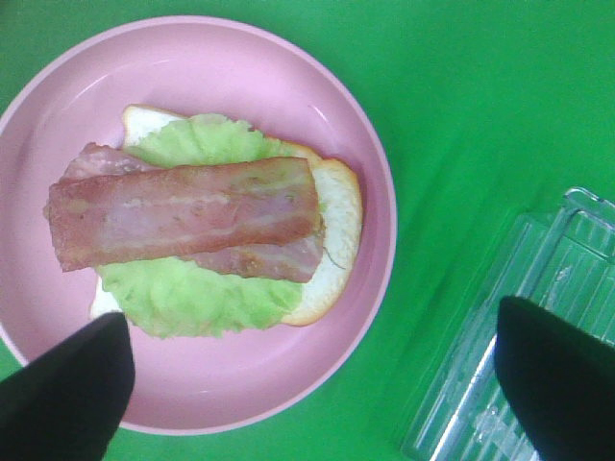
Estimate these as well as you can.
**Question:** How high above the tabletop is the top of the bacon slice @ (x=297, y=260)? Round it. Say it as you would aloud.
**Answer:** three centimetres

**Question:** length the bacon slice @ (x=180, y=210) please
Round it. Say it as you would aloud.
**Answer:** thirteen centimetres

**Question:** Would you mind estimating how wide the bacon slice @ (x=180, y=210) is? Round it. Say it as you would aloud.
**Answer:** four centimetres

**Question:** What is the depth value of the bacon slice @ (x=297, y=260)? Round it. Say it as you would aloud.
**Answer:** twenty-five centimetres

